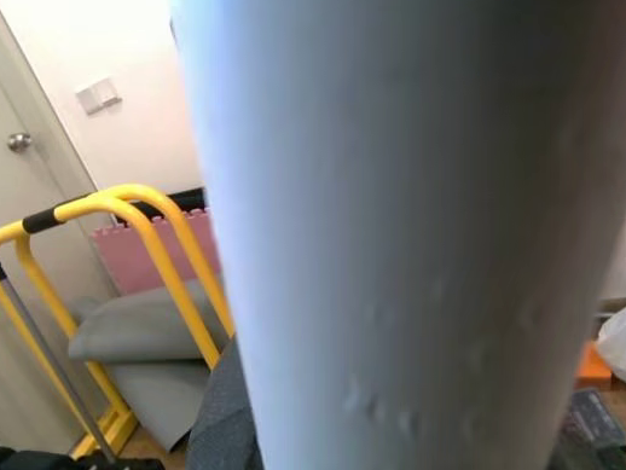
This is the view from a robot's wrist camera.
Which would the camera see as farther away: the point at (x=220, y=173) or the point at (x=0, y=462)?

The point at (x=0, y=462)

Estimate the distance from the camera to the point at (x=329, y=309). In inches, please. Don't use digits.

Two inches

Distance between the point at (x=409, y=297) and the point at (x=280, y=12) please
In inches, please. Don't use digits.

One inch

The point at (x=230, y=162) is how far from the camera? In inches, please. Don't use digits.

Two inches

